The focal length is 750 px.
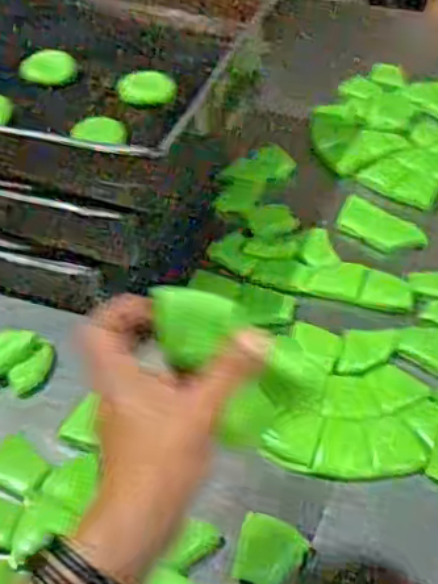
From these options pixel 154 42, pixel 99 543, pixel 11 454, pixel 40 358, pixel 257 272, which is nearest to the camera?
pixel 99 543

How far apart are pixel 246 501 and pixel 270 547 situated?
0.043 meters

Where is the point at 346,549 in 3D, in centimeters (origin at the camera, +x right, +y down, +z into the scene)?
(9.6, 19.3, 59.0)

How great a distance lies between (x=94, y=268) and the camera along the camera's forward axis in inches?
30.59

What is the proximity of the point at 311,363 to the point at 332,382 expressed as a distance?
0.087 ft

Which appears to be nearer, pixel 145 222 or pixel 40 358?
pixel 40 358

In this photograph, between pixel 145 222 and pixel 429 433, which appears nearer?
pixel 429 433

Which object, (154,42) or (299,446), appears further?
(154,42)

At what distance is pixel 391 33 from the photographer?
2.347 m

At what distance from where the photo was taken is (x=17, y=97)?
92.1cm

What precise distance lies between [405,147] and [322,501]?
1.591 ft

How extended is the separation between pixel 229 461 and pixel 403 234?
13.45 inches

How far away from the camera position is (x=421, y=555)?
0.582 meters

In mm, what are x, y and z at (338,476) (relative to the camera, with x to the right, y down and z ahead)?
(97, 149, 631)

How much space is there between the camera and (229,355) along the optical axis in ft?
1.270

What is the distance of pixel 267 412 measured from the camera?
65.7 cm

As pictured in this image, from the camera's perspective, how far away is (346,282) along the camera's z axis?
0.777 metres

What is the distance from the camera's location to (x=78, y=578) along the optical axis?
13.41 inches

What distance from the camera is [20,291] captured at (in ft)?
2.561

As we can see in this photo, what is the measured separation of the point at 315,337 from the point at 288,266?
101 mm

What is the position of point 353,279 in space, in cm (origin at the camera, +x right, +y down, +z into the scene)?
(13.6, -1.4, 77.7)

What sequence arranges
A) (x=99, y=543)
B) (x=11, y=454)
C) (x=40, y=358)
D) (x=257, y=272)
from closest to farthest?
(x=99, y=543) → (x=11, y=454) → (x=40, y=358) → (x=257, y=272)

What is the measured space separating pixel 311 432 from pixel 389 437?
6.5 cm
